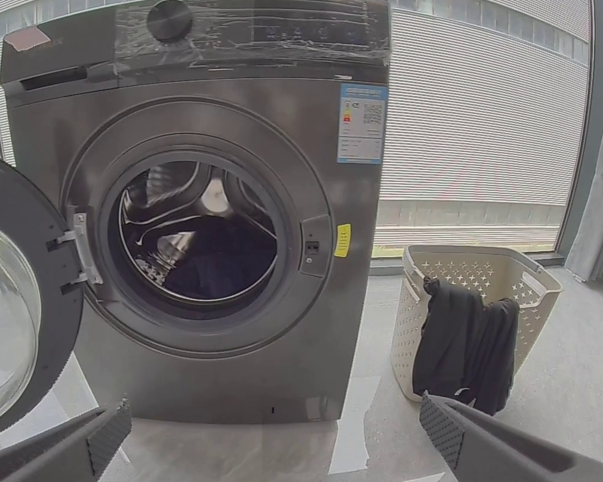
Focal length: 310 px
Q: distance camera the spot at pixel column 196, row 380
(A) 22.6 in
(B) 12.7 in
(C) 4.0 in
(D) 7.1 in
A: A
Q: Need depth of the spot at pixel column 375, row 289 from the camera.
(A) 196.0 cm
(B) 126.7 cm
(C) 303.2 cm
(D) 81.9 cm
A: B
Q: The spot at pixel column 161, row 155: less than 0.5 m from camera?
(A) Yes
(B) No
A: A
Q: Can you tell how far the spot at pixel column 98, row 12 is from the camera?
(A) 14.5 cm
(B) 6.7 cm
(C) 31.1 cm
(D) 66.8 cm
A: C
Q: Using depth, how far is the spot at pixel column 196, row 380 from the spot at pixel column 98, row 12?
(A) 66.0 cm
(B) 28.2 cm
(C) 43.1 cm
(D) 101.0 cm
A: A
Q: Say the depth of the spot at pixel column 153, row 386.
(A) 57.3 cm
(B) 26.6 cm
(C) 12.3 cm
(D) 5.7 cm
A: A
